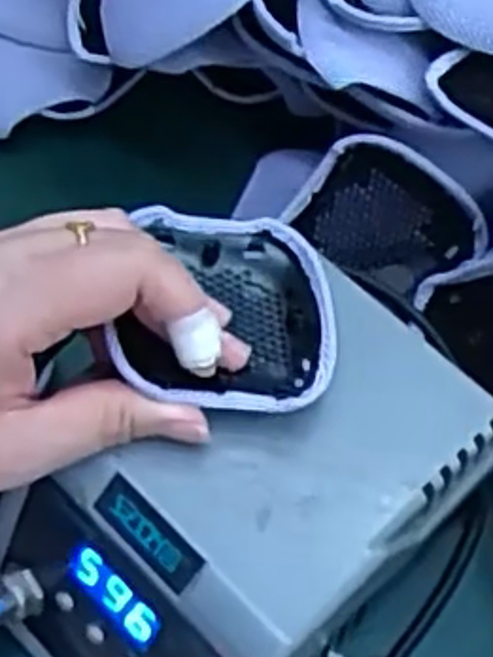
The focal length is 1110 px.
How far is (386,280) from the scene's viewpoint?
0.442 metres

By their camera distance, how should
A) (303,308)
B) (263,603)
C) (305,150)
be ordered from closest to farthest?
(263,603), (303,308), (305,150)

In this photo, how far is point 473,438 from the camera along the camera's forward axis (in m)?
0.374

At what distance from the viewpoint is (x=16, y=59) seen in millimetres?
514

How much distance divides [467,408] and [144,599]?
124 mm

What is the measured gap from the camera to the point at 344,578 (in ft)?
1.125

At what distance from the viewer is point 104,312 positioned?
32.7 centimetres

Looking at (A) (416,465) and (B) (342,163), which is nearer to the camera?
(A) (416,465)

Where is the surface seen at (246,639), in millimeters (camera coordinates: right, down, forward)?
(0, 92, 335)

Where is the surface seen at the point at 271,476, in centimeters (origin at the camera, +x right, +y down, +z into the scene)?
(0.8, 4.7, 35.5)

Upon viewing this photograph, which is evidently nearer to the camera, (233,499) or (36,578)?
(233,499)

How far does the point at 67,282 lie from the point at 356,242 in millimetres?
180

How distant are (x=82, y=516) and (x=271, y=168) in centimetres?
20.6

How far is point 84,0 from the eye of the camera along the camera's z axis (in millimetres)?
486

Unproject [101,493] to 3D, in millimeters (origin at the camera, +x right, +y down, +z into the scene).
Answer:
(-46, 52, 354)

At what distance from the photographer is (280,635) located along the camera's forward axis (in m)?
0.334

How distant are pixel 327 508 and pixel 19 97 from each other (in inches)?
10.32

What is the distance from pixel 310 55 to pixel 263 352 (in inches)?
5.21

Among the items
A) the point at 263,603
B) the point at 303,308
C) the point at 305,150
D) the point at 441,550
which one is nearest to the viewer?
the point at 263,603

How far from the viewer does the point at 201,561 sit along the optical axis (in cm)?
34.1

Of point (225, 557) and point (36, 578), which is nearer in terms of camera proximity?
point (225, 557)

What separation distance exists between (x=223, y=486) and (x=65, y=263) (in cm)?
8.8

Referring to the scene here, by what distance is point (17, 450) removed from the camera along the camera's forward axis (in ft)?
1.096
